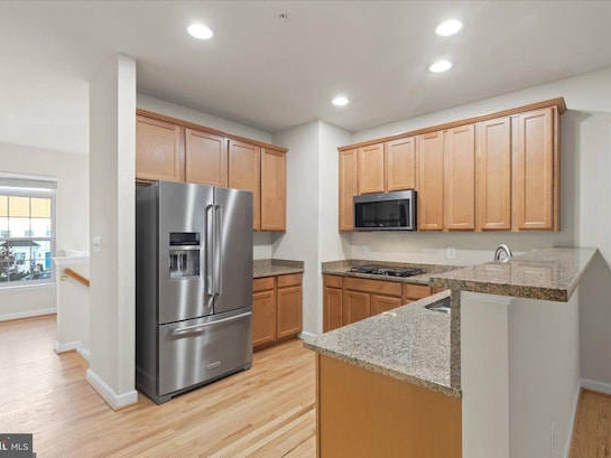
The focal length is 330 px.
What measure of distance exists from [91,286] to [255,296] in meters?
1.53

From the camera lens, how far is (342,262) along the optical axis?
4352 mm

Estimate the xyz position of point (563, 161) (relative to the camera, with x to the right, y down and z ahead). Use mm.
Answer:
(2315, -604, 2889)

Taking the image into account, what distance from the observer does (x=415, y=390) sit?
3.45ft

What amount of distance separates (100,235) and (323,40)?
2.43 m

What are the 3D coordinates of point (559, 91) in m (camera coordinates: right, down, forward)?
(2.31, -1.25, 2.92)

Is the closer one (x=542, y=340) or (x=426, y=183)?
(x=542, y=340)

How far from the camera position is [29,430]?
2343mm

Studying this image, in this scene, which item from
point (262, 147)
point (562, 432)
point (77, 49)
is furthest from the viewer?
point (262, 147)

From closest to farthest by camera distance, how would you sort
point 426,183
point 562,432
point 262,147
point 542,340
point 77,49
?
point 542,340, point 562,432, point 77,49, point 426,183, point 262,147

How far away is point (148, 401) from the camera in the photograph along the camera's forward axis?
2709 mm

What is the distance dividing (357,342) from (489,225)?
2.39 metres

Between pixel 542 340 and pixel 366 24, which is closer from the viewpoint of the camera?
pixel 542 340

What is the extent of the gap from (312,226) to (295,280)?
704 millimetres

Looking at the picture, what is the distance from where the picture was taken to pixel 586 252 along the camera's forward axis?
7.64 ft

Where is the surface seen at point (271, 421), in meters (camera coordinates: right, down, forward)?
(-0.24, 1.38, 2.38)

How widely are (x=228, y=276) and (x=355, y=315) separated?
1.55 m

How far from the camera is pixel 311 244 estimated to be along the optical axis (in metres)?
4.12

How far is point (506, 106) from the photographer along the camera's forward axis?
10.5 ft

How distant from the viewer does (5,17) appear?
2187mm

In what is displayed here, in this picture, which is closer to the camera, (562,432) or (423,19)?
(562,432)

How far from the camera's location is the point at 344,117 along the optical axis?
3971 mm

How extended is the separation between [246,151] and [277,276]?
1.52 meters
